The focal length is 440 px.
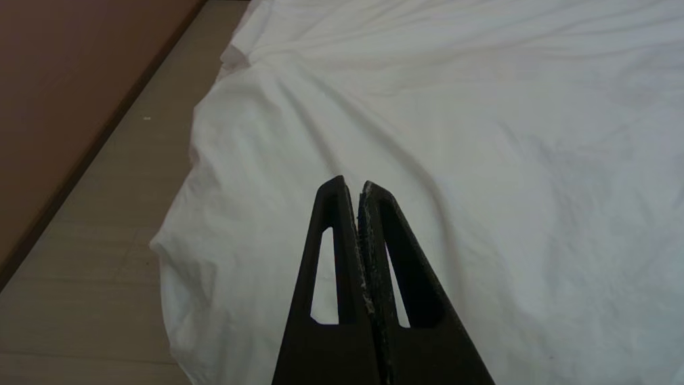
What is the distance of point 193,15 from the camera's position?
2226 mm

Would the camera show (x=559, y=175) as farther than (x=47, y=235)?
No

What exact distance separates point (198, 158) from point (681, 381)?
0.543 meters

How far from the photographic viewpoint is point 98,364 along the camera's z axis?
0.902 m

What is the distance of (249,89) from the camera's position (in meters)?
0.497

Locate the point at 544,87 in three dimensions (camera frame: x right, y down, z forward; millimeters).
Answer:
(235, -122, 521)

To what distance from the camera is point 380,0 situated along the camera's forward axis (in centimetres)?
75.7

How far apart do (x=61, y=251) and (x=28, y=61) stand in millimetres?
503

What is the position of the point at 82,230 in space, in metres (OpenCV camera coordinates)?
(-0.721, 0.104, 1.169)

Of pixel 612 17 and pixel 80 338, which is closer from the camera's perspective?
pixel 612 17

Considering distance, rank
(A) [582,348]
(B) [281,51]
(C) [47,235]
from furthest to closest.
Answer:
(C) [47,235] → (B) [281,51] → (A) [582,348]

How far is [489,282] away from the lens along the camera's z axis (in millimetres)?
414

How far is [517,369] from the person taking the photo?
1.384ft

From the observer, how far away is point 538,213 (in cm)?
42.8

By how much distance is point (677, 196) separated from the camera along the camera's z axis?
1.408ft

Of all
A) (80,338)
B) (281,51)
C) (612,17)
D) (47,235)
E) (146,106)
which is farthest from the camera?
(146,106)

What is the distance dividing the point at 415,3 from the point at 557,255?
1.674ft

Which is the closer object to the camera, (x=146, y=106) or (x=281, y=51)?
(x=281, y=51)

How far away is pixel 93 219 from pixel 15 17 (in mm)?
542

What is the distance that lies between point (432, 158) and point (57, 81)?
1.224m

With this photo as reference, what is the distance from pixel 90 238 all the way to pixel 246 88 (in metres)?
0.904

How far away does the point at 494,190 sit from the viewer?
436 mm

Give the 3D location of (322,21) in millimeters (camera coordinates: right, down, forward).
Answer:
(-32, -261, 677)
